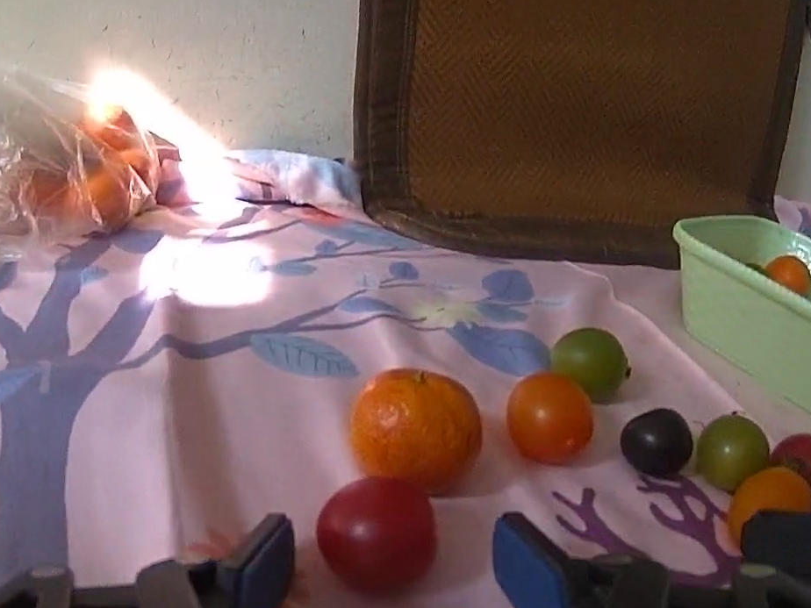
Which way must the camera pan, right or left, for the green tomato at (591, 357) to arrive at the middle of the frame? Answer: right
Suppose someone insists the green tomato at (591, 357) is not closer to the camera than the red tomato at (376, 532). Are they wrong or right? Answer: right
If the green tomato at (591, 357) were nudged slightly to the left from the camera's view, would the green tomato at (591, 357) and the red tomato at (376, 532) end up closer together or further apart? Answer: closer together
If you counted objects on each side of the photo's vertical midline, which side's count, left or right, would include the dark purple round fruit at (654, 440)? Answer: right
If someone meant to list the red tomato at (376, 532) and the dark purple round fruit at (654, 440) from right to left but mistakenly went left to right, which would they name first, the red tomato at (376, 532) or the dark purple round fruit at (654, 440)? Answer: the red tomato
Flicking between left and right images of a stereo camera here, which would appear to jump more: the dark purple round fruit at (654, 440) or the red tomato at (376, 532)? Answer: the red tomato
